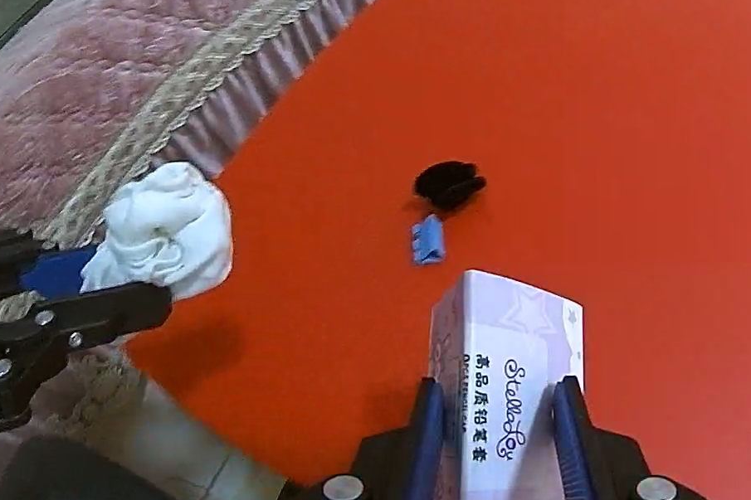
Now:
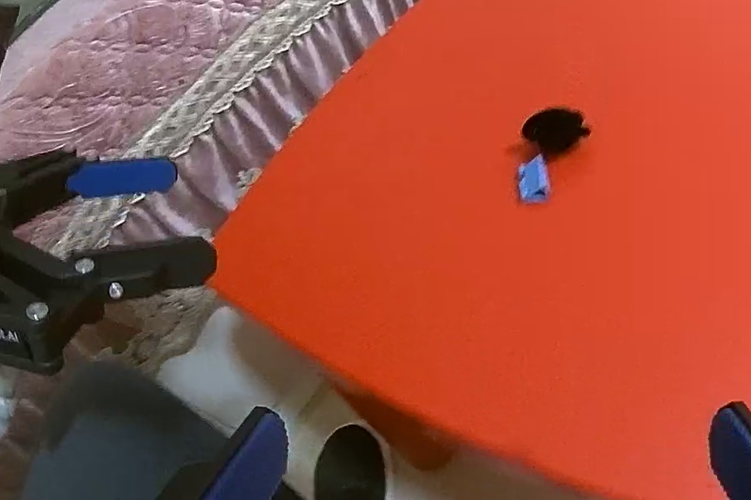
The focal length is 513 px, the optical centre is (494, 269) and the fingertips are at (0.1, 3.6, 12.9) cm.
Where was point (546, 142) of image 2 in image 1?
[438, 199]
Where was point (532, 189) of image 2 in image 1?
[425, 250]
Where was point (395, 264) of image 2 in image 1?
[296, 337]
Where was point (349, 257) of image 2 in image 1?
[255, 330]
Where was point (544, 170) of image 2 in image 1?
[439, 228]
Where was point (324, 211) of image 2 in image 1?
[232, 281]
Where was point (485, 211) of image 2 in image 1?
[380, 274]
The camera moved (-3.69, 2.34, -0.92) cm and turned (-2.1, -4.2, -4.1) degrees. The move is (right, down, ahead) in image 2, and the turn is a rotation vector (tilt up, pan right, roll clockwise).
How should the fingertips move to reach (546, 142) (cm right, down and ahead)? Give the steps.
In image 1: (438, 199)
Lens distortion: small
With the camera's turn undone = (438, 199) rotated by (2.1, 4.2, 4.1) degrees = (481, 178)
Disparity in x = 481 - 546 = -65 px
Pixels from centre = 481 - 494 = -13 px
Depth = (focal length * move right - pixels from centre * move ahead) / disparity = (513 * (-3.69) - (-13) * (-0.92)) / (-65) = (-1892.97 - 11.96) / (-65) = -1904.93 / (-65) = 29.3 cm
Right of the camera ~ 3.1 cm
Down from the camera ~ -7.4 cm
From the fingertips = (right, down, depth) - fingertips = (3.1, -7.4, 29.3) - (0.1, 3.6, 12.9) = (3.0, -11.0, 16.4) cm
Between the fingers? no
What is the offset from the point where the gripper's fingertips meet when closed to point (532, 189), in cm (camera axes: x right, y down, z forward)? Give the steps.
In image 1: (425, 250)
Lens distortion: small
With the camera's turn undone = (425, 250) rotated by (2.1, 4.2, 4.1) degrees = (465, 228)
Disparity in x = 465 - 532 = -67 px
Pixels from centre = 465 - 494 = -29 px
Depth = (focal length * move right - pixels from centre * move ahead) / disparity = (513 * (-3.69) - (-29) * (-0.92)) / (-67) = (-1892.97 - 26.68) / (-67) = -1919.65 / (-67) = 28.7 cm
Right of the camera = (x - centre x) * depth / focal length = (532 - 494) * 28.7 / 513 = 2.1 cm
Down from the camera = (y - centre y) * depth / focal length = (189 - 269) * 28.7 / 513 = -4.5 cm
From the fingertips = (right, down, depth) - fingertips = (2.1, -4.5, 28.7) - (0.1, 3.6, 12.9) = (2.0, -8.1, 15.8) cm
Between the fingers? no
